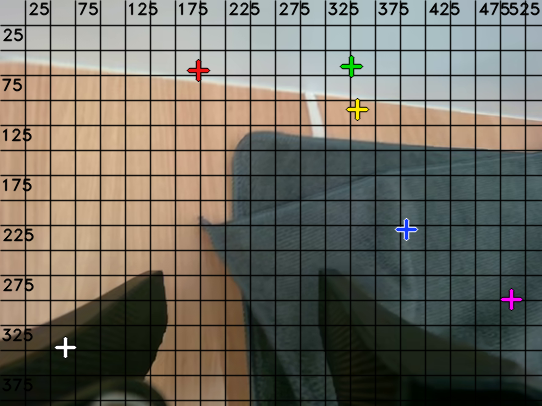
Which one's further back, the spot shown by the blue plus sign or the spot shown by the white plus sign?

The spot shown by the blue plus sign

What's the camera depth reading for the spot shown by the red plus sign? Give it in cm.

20.2 cm

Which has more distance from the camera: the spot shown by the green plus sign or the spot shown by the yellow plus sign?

The spot shown by the yellow plus sign

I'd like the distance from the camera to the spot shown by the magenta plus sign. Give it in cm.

23.7 cm

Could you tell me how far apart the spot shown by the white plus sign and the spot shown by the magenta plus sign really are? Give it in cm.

27.7 cm

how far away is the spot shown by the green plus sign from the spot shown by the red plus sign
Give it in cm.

10.0 cm

